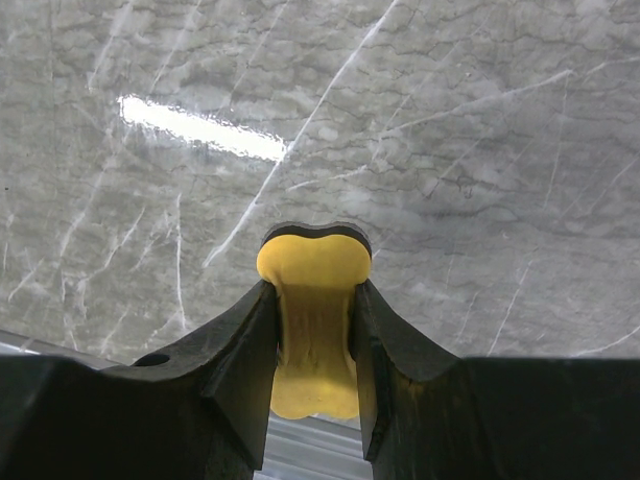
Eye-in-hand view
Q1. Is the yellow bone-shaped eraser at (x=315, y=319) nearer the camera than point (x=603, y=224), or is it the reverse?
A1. yellow bone-shaped eraser at (x=315, y=319)

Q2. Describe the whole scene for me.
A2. A dark gripper reaches in from the bottom of the view with a yellow, bone-shaped object between its jaws. Beneath it is a shiny grey marble-look surface with white streaks and a bright reflection of light. A paler strip runs along the lower edge of the surface.

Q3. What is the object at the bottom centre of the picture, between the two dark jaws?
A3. A yellow bone-shaped item

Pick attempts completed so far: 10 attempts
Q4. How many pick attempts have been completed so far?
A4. So far, 10 attempts have been completed.

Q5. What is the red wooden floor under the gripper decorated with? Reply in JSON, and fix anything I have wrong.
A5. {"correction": "The surface is not red wood; it is grey and looks like marble.", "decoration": "white streaks and darker veins"}

